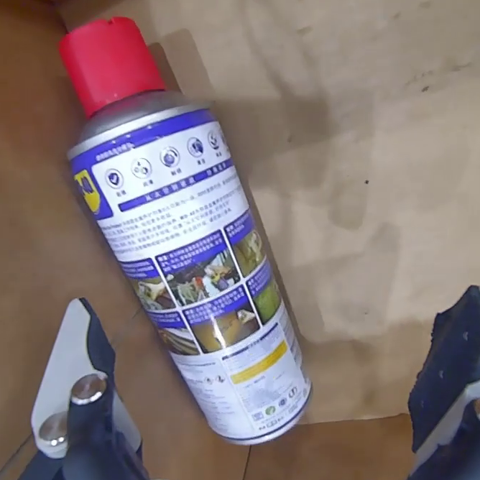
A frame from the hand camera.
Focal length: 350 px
Query: How far is the box located at x=435, y=95 from the spray can located at x=183, y=248, in m? Number only.
Result: 0.129
Query: What would a ruler say the spray can is, lengthwise, in m? Number only.
Result: 0.192
Query: Let's figure out how wide the spray can is. In m, please. Number only.
Result: 0.059
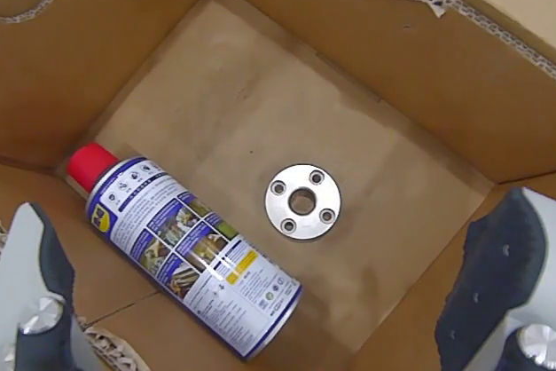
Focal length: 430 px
Query: How far is the metal disc located at x=303, y=202 from the spray can located at x=191, y=245, in m? Number only.
Result: 0.096
